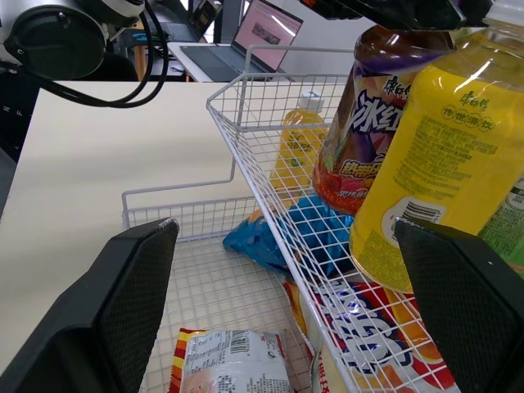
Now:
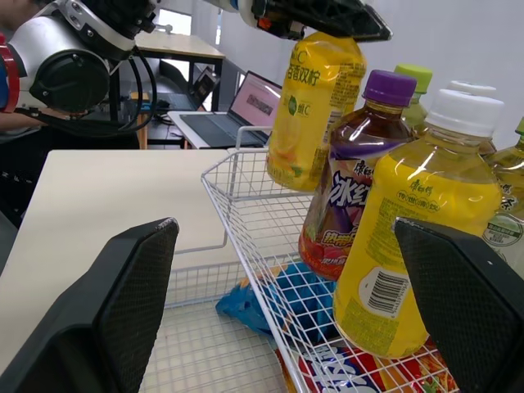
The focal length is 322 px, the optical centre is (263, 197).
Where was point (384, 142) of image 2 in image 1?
[422, 55]
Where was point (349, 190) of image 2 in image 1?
[375, 113]
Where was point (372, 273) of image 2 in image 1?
[400, 203]
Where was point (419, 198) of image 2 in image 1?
[470, 114]
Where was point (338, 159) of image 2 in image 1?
[365, 75]
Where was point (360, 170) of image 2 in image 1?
[391, 89]
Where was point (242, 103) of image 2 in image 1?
[247, 33]
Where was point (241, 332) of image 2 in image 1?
[249, 266]
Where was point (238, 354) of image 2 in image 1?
[246, 287]
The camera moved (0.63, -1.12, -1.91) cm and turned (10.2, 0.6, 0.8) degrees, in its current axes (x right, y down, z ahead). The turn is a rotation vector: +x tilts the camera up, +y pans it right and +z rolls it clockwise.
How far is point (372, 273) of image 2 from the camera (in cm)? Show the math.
Same point in image 1: (400, 203)
Lens distortion: small
Corrected for the turn = (400, 203) rotated by (-10.2, -0.6, -0.8) degrees = (399, 259)
Disparity in x = 399 - 372 = 27 px
Pixels from centre = 399 - 263 = 136 px
Depth = (focal length · move right - pixels from centre · move ahead) / disparity = (322 · 0.63 - 136 · (-1.91)) / 27 = (202.86 - (-259.76)) / 27 = 462.62 / 27 = 17.1 cm
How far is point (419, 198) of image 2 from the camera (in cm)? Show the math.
Same point in image 1: (470, 114)
Lens distortion: small
Corrected for the turn = (470, 114) rotated by (-10.2, -0.6, -0.8) degrees = (458, 171)
Disparity in x = 458 - 419 = 39 px
Pixels from centre = 458 - 263 = 195 px
Depth = (focal length · move right - pixels from centre · move ahead) / disparity = (322 · 0.63 - 195 · (-1.91)) / 39 = (202.86 - (-372.45)) / 39 = 575.31 / 39 = 14.8 cm
